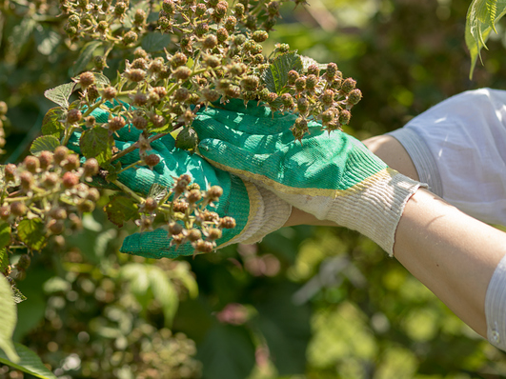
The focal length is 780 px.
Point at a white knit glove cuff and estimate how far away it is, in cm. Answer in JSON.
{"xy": [374, 207], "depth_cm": 76.5}
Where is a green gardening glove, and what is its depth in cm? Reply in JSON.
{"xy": [308, 167], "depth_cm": 76.2}
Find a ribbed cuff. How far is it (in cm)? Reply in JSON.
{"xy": [420, 158], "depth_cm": 85.6}
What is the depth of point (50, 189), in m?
0.616
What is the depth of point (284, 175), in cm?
76.0
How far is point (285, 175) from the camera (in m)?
0.760
